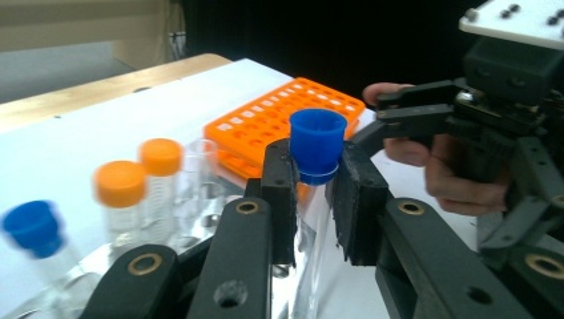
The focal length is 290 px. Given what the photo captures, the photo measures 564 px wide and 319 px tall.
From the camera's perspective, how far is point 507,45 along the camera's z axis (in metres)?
0.167

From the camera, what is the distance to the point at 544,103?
0.177 m

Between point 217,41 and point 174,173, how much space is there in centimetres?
141.8

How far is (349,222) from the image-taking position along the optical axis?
8.5 centimetres

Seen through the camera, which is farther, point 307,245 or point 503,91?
point 503,91

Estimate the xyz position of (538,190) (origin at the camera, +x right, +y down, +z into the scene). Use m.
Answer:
(0.128, 0.016, 0.144)

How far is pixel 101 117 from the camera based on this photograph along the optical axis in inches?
14.64

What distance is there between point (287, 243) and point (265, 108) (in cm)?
30.9

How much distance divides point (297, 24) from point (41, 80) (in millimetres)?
1509

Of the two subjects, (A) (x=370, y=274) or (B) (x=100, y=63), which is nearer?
(A) (x=370, y=274)

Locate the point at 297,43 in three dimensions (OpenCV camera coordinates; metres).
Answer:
(0.066, -0.497, 1.230)

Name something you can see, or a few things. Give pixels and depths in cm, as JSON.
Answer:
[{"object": "blue-capped tube", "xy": [318, 145], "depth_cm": 9.3}]

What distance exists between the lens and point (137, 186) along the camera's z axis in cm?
12.5

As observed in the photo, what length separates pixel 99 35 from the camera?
145.9 centimetres

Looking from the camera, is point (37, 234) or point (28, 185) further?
point (28, 185)

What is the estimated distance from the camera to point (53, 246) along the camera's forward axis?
0.111 meters

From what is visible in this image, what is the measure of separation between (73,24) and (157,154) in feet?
5.399

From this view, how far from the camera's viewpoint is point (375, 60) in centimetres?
105.6
